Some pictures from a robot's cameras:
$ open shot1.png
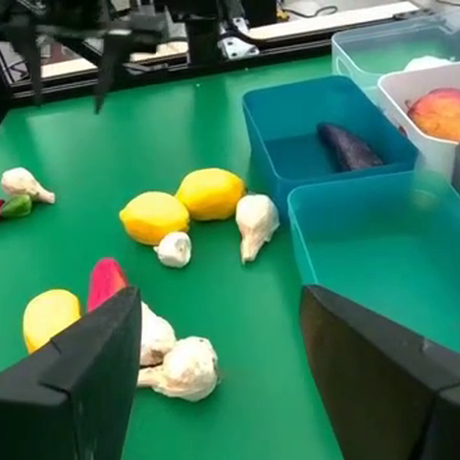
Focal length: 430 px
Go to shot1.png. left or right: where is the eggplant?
Right
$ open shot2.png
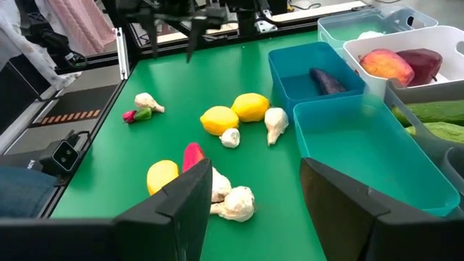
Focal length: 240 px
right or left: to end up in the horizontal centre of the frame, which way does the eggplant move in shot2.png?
Left
